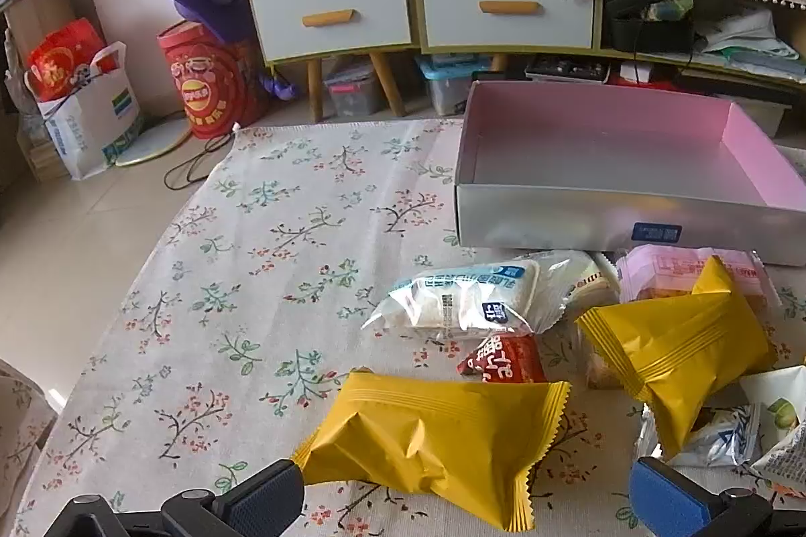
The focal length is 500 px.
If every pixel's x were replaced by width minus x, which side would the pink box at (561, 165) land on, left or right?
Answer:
Left
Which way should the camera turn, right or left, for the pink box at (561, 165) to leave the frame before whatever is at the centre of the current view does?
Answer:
Left
